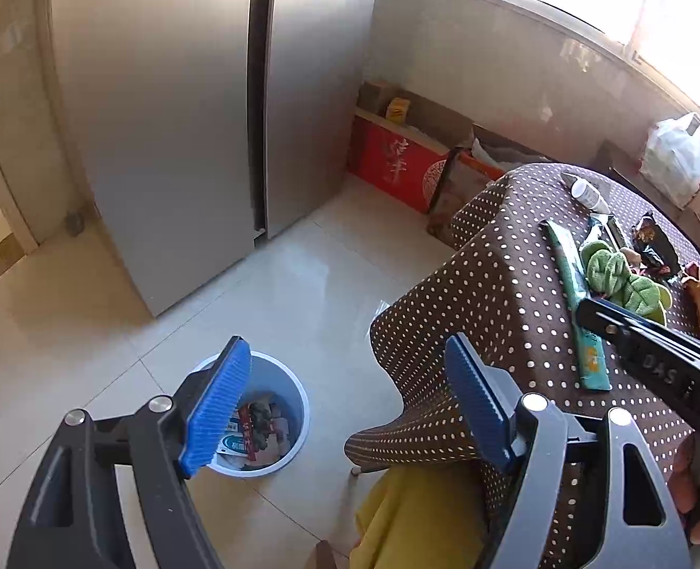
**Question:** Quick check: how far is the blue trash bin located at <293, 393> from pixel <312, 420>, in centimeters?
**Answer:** The distance is about 22.3 centimeters.

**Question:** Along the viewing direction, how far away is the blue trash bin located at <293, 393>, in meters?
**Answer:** The depth is 0.604 meters.

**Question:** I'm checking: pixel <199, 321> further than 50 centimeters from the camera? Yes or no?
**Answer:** Yes.

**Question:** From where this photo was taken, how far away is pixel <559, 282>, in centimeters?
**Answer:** 20.2 centimeters from the camera.

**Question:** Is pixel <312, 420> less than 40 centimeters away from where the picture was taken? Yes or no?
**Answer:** No.

